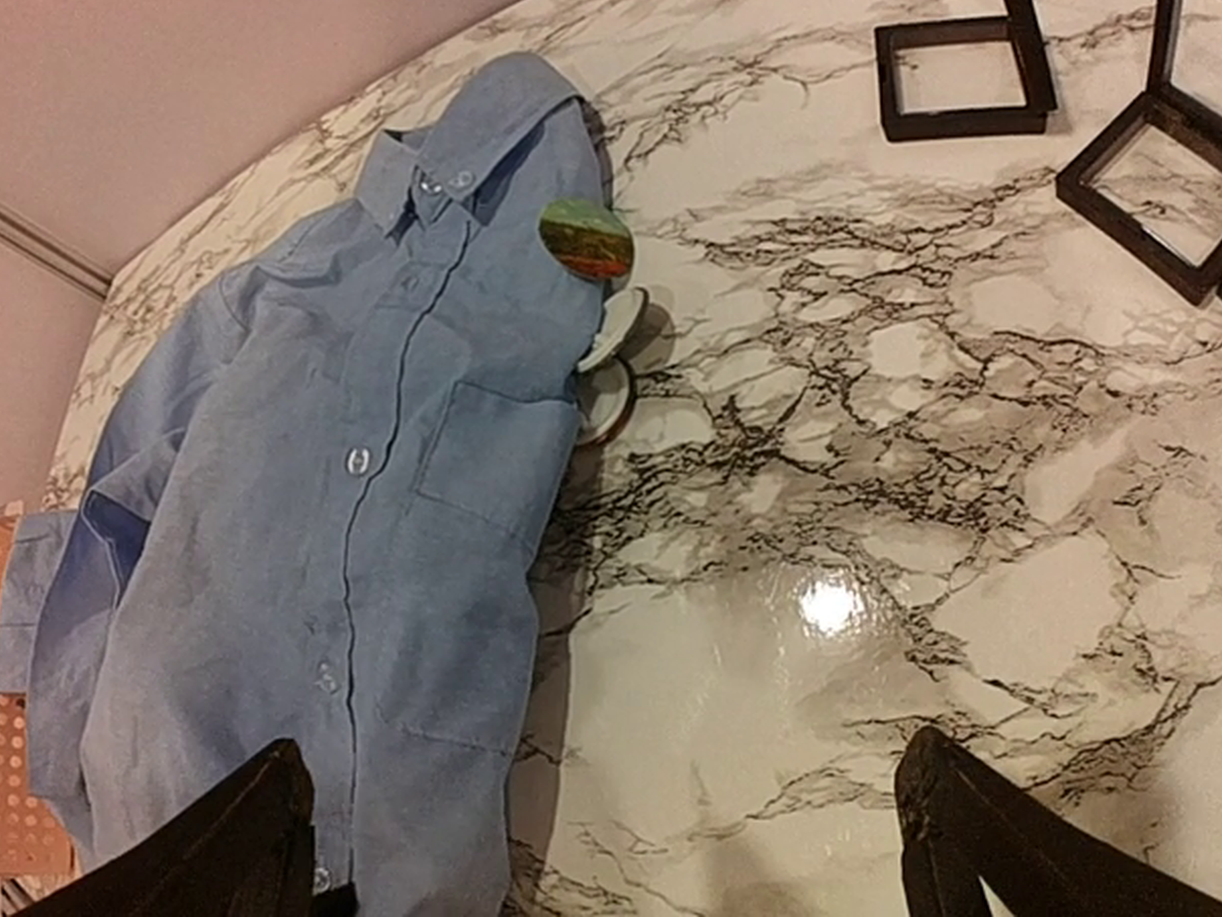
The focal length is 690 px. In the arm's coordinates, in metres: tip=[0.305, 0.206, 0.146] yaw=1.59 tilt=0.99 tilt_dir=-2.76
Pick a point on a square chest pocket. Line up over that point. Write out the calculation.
Square chest pocket: at (500, 450)
Spot straight below the gripper: (794, 754)
Error right in the picture ≈ -0.082 m
Error up in the picture ≈ 0.107 m
Picture right, in the arm's axes = (cos(yaw), sin(yaw)) = (cos(1.59), sin(1.59)) = (-0.019, 1.000)
Picture up, in the arm's axes = (-sin(yaw), cos(yaw)) = (-1.000, -0.019)
Move = error right * picture right + error up * picture up = -0.082 * (-0.019, 1.000) + 0.107 * (-1.000, -0.019) = (-0.105, -0.084) m
New position = tip + move = (0.305, 0.206) + (-0.105, -0.084) = (0.200, 0.122) m
Distance to move = sqrt((-0.105)^2 + (-0.084)^2) = 0.134 m
Lined up before moving (within 0.02 m)? 0.134 >= 0.02, so no
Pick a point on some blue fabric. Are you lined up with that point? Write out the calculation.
Blue fabric: at (334, 452)
Spot straight below the gripper: (794, 754)
Error right in the picture ≈ -0.160 m
Error up in the picture ≈ 0.120 m
Picture right, in the arm's axes = (cos(yaw), sin(yaw)) = (cos(1.59), sin(1.59)) = (-0.019, 1.000)
Picture up, in the arm's axes = (-sin(yaw), cos(yaw)) = (-1.000, -0.019)
Move = error right * picture right + error up * picture up = -0.160 * (-0.019, 1.000) + 0.120 * (-1.000, -0.019) = (-0.117, -0.162) m
New position = tip + move = (0.305, 0.206) + (-0.117, -0.162) = (0.188, 0.044) m
Distance to move = sqrt((-0.117)^2 + (-0.162)^2) = 0.200 m
Lined up (within 0.02 m)? 0.200 >= 0.02, so no
